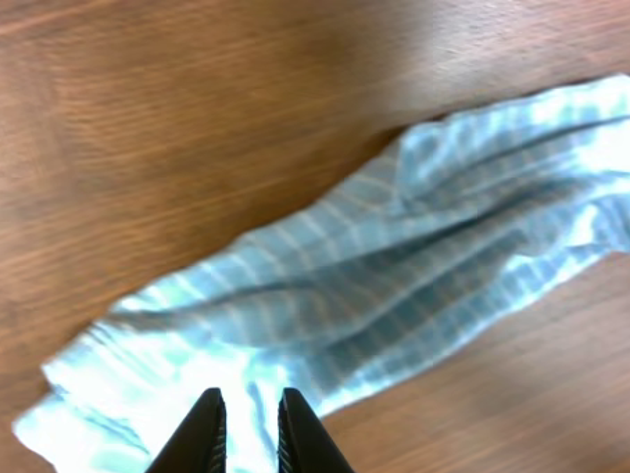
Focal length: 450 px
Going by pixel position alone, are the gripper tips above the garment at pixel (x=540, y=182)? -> no
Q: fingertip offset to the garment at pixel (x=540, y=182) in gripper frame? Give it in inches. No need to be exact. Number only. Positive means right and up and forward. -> 5, 1, 4
